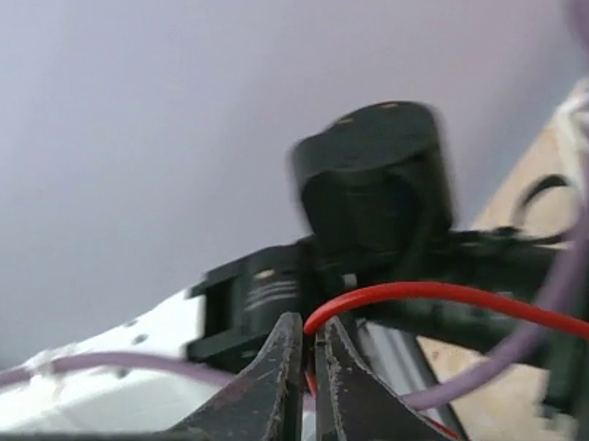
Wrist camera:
<question>How far from the camera would you say the surface at (423, 117) is? (Unit: cm) Number only.</question>
<answer>23.9</answer>
<question>How far away does the surface at (208, 196) sit from the point where this was shot? (Unit: cm) Number only.</question>
<answer>63.4</answer>
<question>please estimate depth for the surface at (60, 289)
(Unit: cm) Number only.</question>
<answer>66.4</answer>
<question>Estimate the distance between the camera and the surface at (143, 124). (Unit: cm) Number only.</question>
<answer>58.8</answer>
